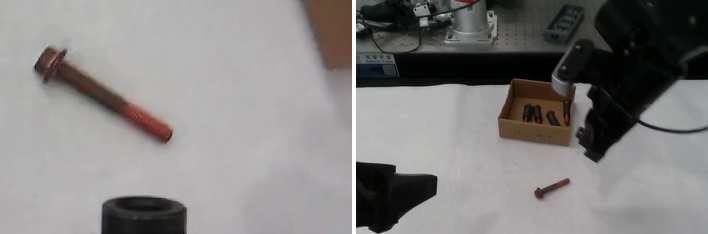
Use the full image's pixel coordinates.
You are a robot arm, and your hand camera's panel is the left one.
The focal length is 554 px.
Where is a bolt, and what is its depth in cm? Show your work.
Position in the image: (102, 96)
Opposite edges: (38, 57), (169, 125)
Size in pixels = sqrt((169 - 38)^2 + (125 - 57)^2) = 148 px
Actual size: about 7.3 cm
Depth = focal length * actual size / size in pixels = 554 * 7.3 / 148 = 27.3 cm
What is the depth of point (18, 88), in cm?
27.6
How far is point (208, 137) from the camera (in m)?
0.283
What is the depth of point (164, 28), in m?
0.284
